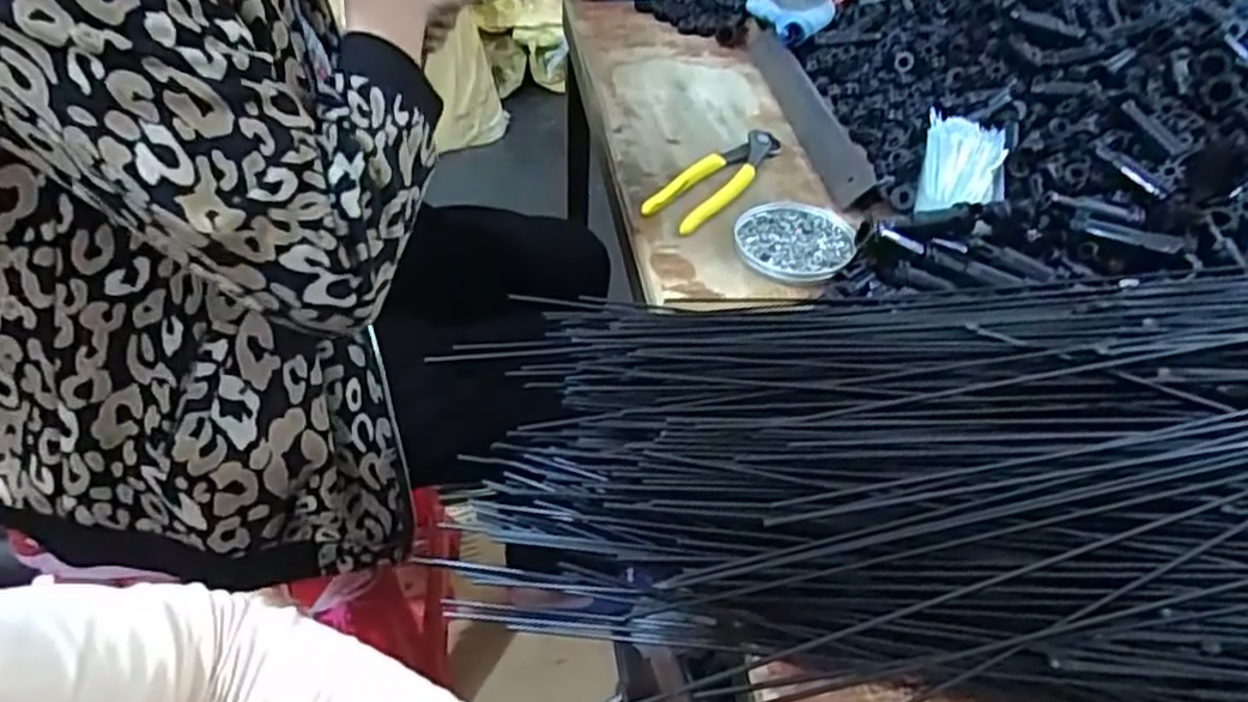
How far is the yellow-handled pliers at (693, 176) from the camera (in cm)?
68.4
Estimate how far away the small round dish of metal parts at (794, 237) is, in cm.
62.4
